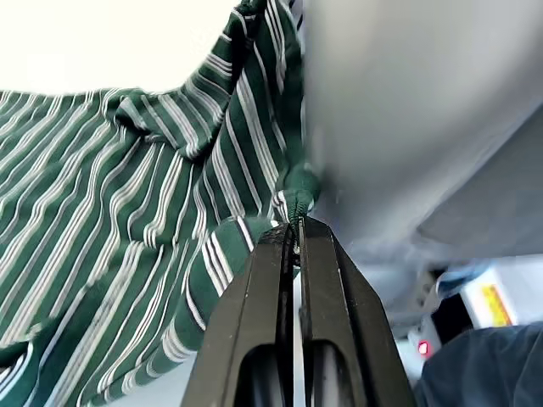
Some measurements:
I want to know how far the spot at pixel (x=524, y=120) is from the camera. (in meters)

0.083

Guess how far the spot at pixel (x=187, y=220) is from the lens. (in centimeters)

19.2

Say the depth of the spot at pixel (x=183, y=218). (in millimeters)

194

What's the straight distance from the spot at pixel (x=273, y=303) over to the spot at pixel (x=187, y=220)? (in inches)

5.9

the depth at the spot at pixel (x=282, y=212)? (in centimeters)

10.1

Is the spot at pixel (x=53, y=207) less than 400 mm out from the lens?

yes

